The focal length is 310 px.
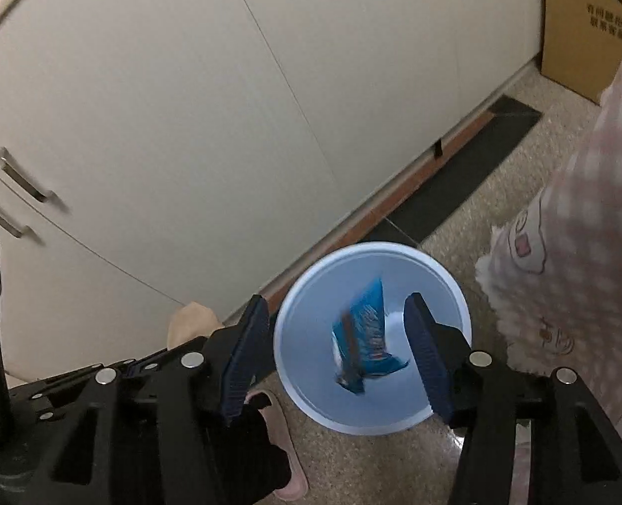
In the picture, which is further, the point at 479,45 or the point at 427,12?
the point at 479,45

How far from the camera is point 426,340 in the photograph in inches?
3.63

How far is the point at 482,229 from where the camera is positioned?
0.609 metres

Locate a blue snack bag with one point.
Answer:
[366,339]

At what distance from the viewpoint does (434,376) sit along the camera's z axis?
82 mm

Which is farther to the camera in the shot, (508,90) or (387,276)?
(508,90)

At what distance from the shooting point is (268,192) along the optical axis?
49.8 cm

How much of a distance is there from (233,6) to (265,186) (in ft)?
0.928

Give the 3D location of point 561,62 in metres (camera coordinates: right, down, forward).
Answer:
(0.798, -0.593, 0.594)

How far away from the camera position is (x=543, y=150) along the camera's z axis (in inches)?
24.01

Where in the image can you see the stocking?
(191, 321)

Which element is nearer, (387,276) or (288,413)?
(387,276)

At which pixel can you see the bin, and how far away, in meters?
(436, 269), 0.351 meters

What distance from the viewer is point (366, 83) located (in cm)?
45.0

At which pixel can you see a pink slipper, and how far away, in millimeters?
(286, 443), 560 millimeters

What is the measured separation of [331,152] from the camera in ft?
1.690

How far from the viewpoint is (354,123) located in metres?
0.499

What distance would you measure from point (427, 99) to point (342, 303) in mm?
444

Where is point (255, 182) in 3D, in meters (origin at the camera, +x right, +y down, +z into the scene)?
(-0.088, -0.109, 0.470)

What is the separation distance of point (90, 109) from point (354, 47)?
0.381 m

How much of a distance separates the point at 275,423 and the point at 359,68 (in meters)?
0.689
